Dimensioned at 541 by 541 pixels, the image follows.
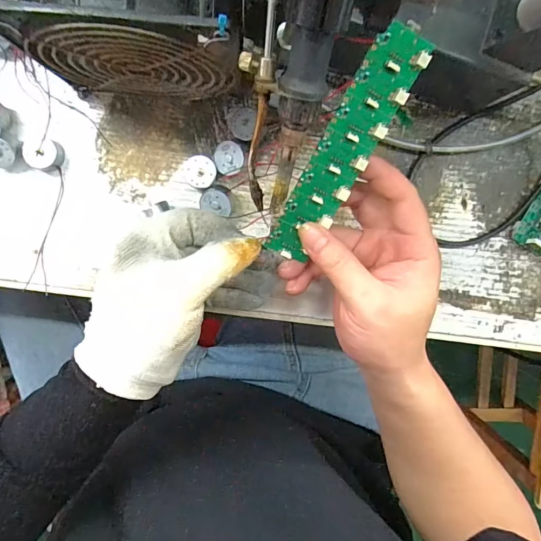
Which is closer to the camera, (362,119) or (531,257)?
(362,119)

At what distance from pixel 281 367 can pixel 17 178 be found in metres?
0.315

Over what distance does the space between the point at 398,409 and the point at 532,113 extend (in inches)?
9.90

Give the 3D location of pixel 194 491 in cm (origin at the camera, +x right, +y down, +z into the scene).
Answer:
(-5.6, 16.3, 29.5)

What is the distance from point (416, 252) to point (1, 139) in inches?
11.26

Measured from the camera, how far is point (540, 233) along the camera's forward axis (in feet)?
1.053

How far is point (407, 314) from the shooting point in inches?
9.25

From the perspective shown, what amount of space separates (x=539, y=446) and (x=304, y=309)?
657 mm

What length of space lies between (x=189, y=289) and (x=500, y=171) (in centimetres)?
26.4

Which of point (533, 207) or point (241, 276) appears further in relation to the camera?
point (533, 207)

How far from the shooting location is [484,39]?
0.783ft

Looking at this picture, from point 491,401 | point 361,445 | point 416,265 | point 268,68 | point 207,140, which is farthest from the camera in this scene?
point 491,401

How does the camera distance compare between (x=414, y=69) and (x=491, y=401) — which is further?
(x=491, y=401)

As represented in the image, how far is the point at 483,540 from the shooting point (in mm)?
304

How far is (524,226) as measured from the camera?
0.321 meters

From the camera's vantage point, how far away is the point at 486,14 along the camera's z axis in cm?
23.7

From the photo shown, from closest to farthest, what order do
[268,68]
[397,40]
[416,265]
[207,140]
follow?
1. [268,68]
2. [397,40]
3. [416,265]
4. [207,140]

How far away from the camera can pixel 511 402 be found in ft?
3.242

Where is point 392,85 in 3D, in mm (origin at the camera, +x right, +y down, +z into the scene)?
(66, -100, 217)

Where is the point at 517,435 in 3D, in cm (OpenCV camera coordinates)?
(60.9, 40.6, 99.7)

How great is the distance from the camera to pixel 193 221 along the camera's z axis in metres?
0.248

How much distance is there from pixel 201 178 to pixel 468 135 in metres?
0.211

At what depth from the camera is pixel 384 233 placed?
0.854 feet
